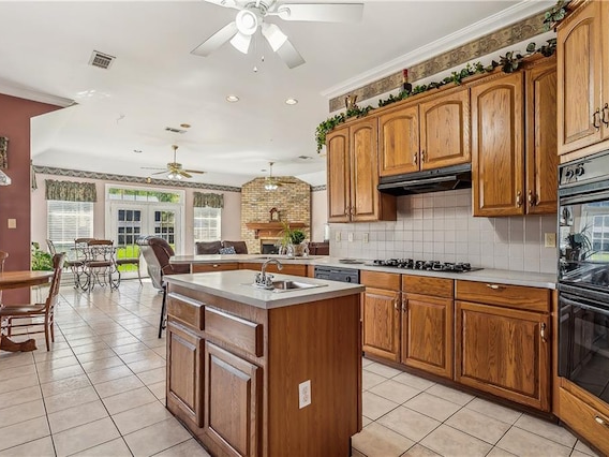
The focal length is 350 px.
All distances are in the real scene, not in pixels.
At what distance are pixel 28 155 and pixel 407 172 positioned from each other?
15.0 feet

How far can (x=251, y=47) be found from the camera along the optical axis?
3.28 metres

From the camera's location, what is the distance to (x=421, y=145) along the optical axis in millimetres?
2989

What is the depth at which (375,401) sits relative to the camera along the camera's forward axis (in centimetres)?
241

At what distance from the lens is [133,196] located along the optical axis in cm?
902

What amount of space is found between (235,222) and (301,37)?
815 centimetres

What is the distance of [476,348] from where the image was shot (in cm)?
238

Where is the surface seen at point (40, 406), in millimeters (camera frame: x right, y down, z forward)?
(-1789, 1204, 2426)

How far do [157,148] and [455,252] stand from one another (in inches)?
245

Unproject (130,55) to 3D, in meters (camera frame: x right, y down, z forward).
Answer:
(-1.67, -1.67, 3.41)

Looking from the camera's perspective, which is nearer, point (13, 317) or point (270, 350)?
point (270, 350)

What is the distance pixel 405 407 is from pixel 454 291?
0.87m

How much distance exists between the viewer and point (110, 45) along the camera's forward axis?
127 inches

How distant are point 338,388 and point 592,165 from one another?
1.75 metres

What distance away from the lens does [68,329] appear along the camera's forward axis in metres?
4.31

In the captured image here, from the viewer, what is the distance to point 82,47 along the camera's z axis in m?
3.28

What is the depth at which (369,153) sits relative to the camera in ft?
11.3

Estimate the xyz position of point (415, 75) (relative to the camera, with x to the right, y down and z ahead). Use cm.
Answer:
(109, -150, 338)

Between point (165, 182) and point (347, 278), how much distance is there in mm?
7555

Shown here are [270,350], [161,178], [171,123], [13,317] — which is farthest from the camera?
[161,178]

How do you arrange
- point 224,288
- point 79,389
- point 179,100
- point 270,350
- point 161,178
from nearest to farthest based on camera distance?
point 270,350, point 224,288, point 79,389, point 179,100, point 161,178

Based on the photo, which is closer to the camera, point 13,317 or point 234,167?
point 13,317

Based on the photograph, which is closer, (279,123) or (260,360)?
(260,360)
